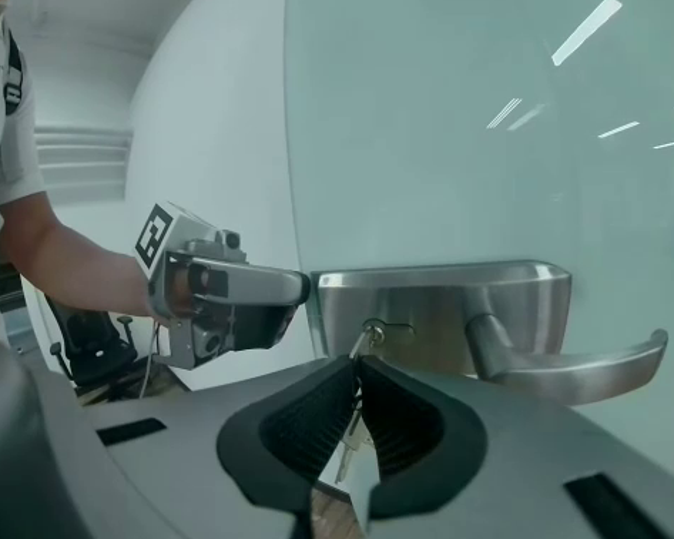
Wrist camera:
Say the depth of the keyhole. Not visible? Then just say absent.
Depth: 14.2 centimeters.

